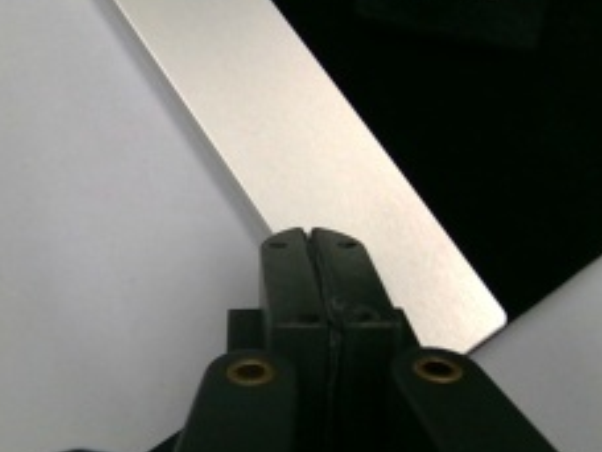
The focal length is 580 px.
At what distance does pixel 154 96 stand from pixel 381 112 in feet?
0.165

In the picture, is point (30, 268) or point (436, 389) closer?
point (436, 389)

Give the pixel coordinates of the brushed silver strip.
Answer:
[281,128]

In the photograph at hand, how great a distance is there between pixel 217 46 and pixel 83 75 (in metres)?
0.031

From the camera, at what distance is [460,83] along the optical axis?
0.432ft

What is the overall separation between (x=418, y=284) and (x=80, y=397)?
0.068 meters

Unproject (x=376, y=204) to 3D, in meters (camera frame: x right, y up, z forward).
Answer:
(0.015, 0.004, 0.120)

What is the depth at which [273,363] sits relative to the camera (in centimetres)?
7.0

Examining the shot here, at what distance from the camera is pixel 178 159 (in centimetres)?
12.2

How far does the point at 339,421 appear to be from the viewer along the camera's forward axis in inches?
3.02

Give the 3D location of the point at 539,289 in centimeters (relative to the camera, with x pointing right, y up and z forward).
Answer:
(4.9, -1.3, 12.2)

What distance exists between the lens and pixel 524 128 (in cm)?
13.0

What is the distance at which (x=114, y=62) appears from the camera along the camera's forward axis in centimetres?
12.6

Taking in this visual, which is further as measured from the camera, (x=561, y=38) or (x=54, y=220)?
(x=561, y=38)

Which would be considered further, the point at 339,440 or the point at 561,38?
the point at 561,38

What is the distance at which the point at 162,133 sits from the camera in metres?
0.123

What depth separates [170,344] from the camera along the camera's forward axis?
0.369ft

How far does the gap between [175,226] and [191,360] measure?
0.028 m
